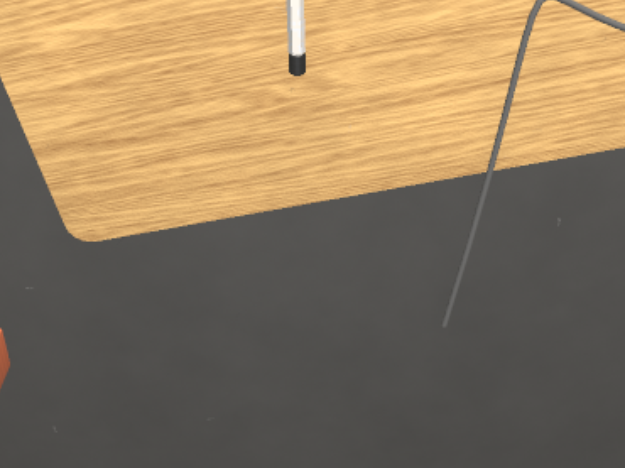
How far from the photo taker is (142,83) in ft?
1.367

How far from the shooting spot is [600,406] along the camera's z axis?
22.57 inches

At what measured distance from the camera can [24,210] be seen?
0.461m

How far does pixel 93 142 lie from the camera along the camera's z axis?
1.432 ft

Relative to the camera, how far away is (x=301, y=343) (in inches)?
20.86

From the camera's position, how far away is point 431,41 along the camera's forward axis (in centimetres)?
40.9

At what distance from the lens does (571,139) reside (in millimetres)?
446

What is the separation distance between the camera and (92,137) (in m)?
0.435

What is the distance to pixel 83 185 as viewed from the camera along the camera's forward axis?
0.452 metres

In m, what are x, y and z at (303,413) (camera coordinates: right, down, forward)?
(-0.007, 0.126, 0.568)
